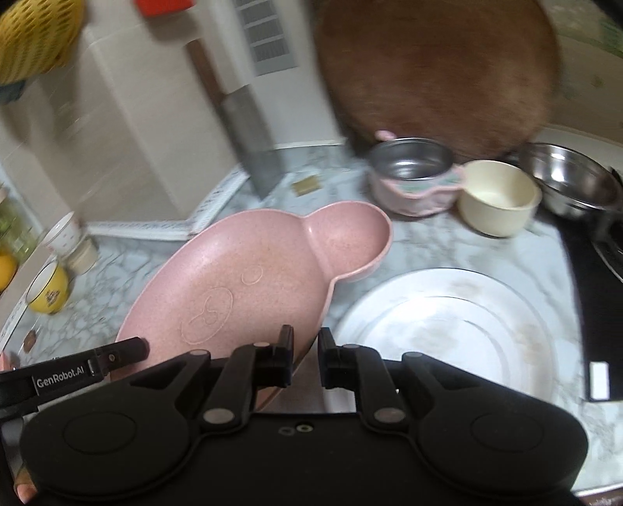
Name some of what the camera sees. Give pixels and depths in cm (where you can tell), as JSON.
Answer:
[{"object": "round wooden board", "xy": [436, 70], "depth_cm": 31.4}, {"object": "steel pot", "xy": [569, 183]}, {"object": "cleaver", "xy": [253, 132], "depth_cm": 45.8}, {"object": "black cooktop", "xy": [584, 292]}]

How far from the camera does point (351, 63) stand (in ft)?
1.129

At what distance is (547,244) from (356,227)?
30.1 cm

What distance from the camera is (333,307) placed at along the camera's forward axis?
0.318 meters

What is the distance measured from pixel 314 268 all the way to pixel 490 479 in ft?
0.537

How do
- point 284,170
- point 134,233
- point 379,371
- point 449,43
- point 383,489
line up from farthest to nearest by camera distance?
point 284,170 → point 134,233 → point 449,43 → point 379,371 → point 383,489

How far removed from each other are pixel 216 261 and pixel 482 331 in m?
0.246

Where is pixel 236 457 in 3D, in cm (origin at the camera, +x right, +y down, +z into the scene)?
(-1.3, 3.6, 4.5)

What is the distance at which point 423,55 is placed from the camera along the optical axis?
30.2cm

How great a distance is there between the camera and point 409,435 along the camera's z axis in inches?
1.97

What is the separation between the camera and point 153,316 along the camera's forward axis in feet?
0.651

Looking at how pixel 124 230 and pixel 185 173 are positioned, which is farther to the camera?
pixel 124 230

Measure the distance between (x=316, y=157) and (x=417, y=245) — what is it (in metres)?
0.265

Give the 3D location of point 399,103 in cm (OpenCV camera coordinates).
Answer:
(14.2, -24.5, 37.7)

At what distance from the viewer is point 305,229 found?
0.663ft

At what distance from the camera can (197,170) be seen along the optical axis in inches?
15.45

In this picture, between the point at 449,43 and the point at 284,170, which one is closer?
the point at 449,43

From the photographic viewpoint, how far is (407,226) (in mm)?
372
